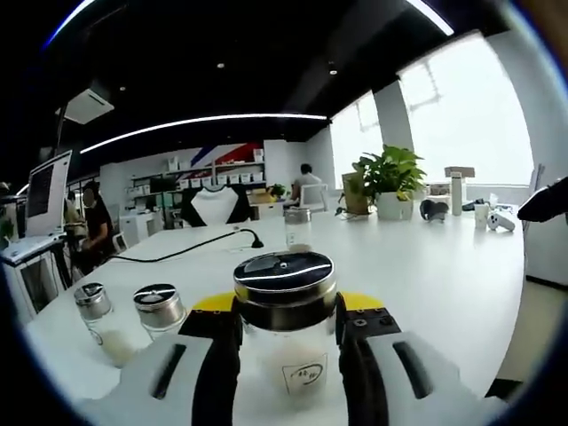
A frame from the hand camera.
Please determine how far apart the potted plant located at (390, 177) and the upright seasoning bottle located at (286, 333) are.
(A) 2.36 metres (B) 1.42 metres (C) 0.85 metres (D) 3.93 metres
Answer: C
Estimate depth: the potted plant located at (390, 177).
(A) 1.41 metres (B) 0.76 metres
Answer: B
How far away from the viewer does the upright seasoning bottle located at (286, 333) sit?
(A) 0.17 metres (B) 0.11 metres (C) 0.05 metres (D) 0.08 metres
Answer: D
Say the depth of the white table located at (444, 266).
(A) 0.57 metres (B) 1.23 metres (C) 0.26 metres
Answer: C
